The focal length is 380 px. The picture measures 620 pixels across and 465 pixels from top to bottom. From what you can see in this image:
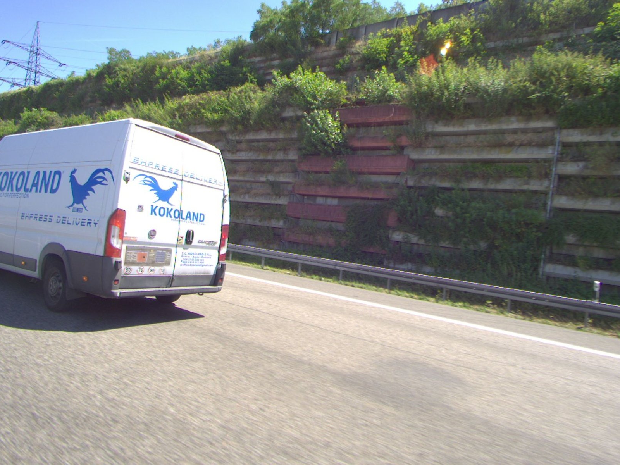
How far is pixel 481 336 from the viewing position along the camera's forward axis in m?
7.53

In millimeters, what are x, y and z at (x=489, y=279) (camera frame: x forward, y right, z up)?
(13692, 6618, -1643)

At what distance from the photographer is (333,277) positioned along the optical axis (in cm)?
1642

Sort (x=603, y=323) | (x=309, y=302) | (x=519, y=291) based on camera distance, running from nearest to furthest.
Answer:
(x=309, y=302) < (x=603, y=323) < (x=519, y=291)

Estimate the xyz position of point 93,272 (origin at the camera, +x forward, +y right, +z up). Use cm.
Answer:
(524, -287, -51)

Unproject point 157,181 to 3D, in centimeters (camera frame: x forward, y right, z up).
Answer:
(454, -176, 57)

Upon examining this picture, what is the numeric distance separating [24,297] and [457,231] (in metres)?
13.9

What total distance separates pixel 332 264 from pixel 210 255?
1017 cm

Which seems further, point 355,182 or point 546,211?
point 355,182

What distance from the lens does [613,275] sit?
12277 mm

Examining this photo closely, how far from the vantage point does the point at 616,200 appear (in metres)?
12.8

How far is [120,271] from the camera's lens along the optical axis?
4716 millimetres

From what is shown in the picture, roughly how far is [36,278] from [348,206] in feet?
45.6

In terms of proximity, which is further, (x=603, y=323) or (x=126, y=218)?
(x=603, y=323)

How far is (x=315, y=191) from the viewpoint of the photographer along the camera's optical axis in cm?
1982

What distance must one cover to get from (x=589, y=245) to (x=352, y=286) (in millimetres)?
8457

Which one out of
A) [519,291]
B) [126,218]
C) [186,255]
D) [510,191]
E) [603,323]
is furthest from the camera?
[510,191]

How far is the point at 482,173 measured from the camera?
15.4 metres

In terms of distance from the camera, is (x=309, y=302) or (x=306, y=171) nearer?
(x=309, y=302)

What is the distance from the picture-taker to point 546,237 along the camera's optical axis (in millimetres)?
13394

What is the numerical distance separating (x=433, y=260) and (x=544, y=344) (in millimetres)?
8047

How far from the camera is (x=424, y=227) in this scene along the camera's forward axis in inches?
634

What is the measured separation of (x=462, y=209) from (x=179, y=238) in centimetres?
1351
